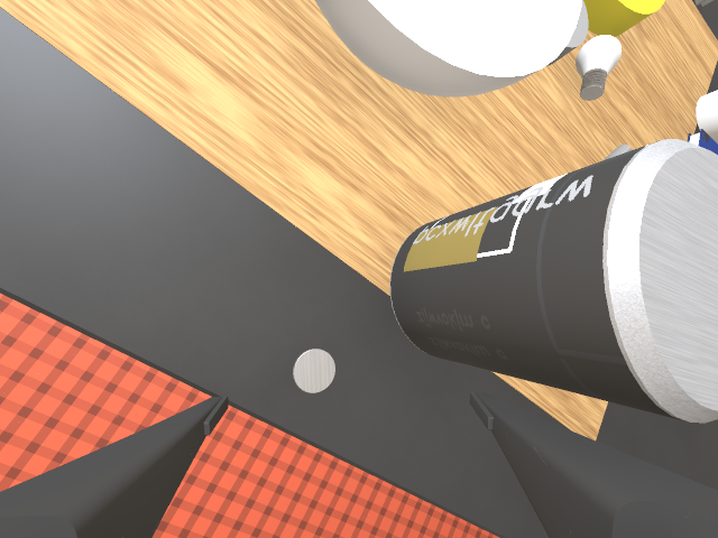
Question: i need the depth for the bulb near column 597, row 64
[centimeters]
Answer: 23 cm.

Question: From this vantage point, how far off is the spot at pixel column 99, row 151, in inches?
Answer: 5 in.

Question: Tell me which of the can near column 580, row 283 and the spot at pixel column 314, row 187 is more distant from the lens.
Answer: The spot at pixel column 314, row 187.

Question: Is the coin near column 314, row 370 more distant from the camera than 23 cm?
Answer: No.

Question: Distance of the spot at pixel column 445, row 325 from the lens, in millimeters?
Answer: 134 mm.

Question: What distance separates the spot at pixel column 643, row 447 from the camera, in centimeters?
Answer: 24 cm.

